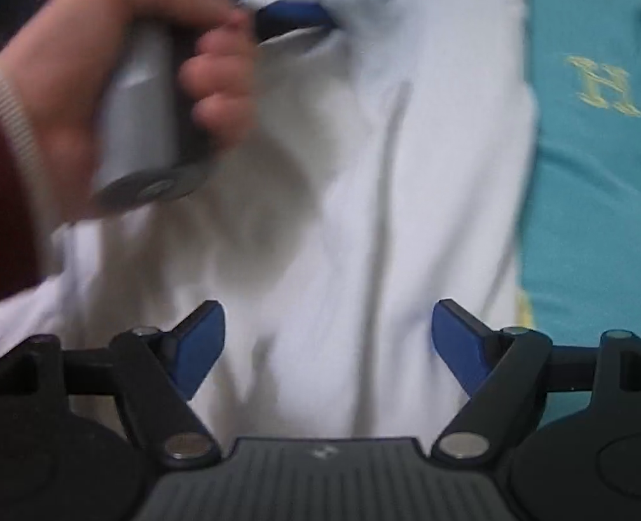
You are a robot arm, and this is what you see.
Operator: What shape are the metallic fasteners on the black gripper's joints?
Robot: They are round.
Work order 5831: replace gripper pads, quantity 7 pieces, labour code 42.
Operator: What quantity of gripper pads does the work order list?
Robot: The work order lists 7 pieces.
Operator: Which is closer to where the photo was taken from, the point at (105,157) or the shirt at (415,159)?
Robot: the point at (105,157)
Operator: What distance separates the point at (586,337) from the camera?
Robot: 16.5 cm
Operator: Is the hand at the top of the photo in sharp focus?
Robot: No, it's blurry.
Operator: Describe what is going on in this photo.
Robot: A black gripper with blue pads on its jaws is held over white and teal fabric. At the upper left, a hand is holding a grey and black object above the white cloth. The teal fabric on the right has a yellow letter on it.
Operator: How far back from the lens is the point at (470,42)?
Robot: 23.8 cm
